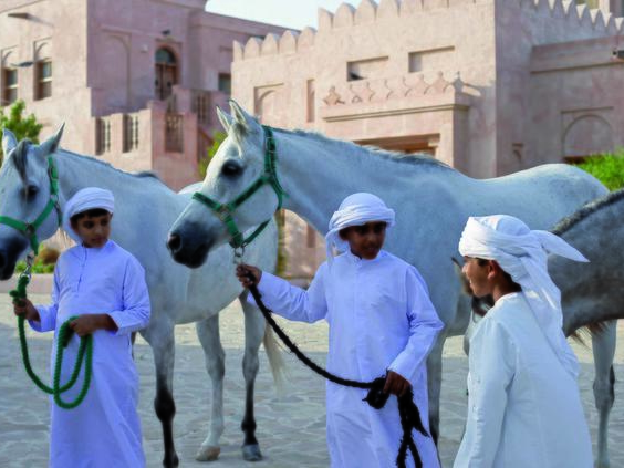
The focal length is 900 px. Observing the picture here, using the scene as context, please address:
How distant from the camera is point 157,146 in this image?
26576 millimetres

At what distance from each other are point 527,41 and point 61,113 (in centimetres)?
1614

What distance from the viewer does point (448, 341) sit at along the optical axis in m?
12.7

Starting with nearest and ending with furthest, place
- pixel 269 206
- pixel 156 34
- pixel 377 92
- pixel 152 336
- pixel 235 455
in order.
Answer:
pixel 269 206 < pixel 152 336 < pixel 235 455 < pixel 377 92 < pixel 156 34

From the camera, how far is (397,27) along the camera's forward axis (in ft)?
69.0

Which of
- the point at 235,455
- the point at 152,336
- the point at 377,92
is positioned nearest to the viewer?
the point at 152,336

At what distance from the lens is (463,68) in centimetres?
1987

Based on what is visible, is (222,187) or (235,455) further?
(235,455)

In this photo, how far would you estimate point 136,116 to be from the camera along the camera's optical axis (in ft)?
89.1

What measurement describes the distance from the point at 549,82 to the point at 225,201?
17.2 m

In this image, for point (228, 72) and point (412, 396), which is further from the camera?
point (228, 72)

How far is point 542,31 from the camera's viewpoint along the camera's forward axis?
2040 cm

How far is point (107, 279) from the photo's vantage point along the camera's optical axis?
409cm

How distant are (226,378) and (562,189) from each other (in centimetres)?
478

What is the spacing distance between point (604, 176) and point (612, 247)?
482 inches

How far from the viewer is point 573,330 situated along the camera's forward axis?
419 centimetres

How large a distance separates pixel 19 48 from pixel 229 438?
2771 centimetres

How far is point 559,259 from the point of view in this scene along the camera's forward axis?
405 centimetres

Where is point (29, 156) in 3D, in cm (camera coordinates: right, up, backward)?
(-144, 39, -455)

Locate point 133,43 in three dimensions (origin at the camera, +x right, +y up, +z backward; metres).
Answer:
(-6.04, 6.43, -30.22)

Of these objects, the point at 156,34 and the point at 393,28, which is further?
the point at 156,34

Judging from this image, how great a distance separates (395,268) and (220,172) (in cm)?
102

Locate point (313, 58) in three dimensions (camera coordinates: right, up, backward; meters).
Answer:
(0.04, 4.48, -22.80)
